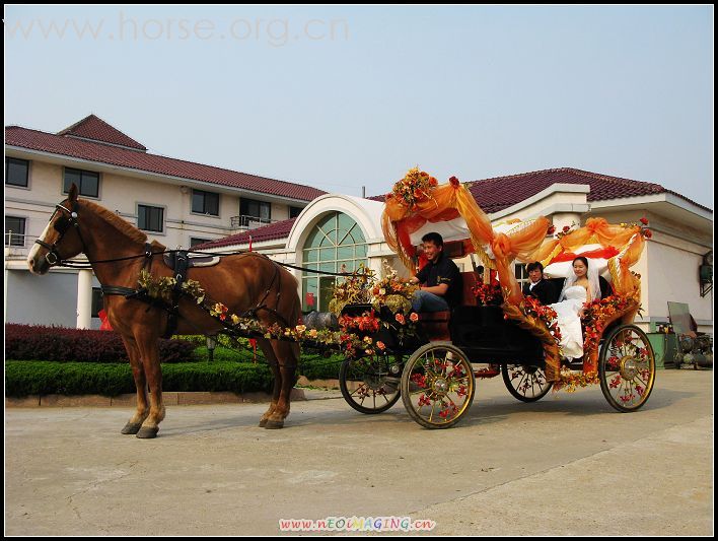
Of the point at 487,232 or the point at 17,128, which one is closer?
the point at 487,232

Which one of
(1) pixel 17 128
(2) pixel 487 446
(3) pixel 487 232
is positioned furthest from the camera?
(1) pixel 17 128

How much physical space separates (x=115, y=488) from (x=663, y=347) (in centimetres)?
1438

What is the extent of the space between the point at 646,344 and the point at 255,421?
16.9ft

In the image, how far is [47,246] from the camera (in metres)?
7.02

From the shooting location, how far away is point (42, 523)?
13.2 feet

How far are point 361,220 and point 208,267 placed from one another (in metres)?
11.3

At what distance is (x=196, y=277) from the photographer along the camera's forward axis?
761cm

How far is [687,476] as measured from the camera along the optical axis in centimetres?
511

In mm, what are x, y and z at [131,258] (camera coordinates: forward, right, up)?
(7383, -2487, 133)

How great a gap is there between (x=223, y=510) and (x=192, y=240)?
118 feet

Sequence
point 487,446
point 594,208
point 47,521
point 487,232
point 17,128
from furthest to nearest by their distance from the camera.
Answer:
point 17,128 → point 594,208 → point 487,232 → point 487,446 → point 47,521

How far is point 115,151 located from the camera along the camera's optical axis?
38281mm

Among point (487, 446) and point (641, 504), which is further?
point (487, 446)

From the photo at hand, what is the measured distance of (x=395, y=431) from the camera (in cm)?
733

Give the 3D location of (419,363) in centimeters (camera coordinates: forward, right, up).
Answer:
(746, 67, -103)

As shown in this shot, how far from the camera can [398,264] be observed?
752 inches

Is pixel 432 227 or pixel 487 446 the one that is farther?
pixel 432 227

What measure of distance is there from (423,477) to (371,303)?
9.01 ft

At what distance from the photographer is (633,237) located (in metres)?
9.42

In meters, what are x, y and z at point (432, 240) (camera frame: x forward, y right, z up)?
(8.15, 0.89, 0.37)

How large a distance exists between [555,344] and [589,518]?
444 cm

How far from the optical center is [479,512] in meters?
4.12
